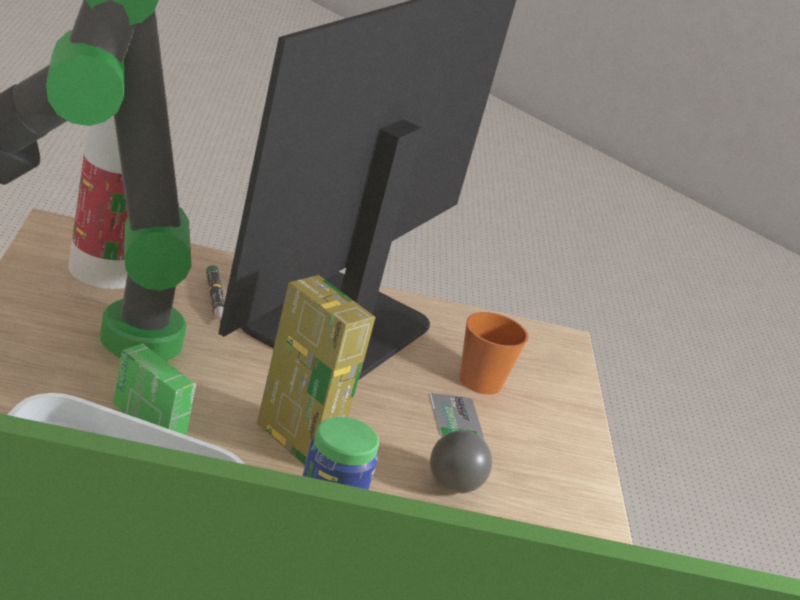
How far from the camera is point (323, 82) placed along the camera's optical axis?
1343 mm

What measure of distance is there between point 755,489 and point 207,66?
245.4cm

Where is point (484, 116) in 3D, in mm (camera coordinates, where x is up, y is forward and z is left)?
(666, 4824, -307)

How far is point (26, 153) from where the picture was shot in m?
1.363

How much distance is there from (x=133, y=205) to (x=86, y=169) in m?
0.168

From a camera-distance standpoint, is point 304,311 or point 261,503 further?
point 304,311

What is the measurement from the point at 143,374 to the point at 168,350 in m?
0.128

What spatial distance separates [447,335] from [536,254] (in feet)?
7.355

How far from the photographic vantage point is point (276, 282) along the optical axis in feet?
4.759

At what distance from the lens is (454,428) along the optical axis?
1528 millimetres

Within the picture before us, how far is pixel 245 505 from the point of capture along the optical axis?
3.145 ft

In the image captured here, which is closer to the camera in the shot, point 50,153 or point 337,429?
point 337,429

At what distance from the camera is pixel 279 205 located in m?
1.377

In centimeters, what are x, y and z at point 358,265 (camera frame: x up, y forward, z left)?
(4.1, 158.3, 4.9)

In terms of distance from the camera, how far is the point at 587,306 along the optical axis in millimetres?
3707

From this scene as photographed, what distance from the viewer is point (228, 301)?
138.0 cm
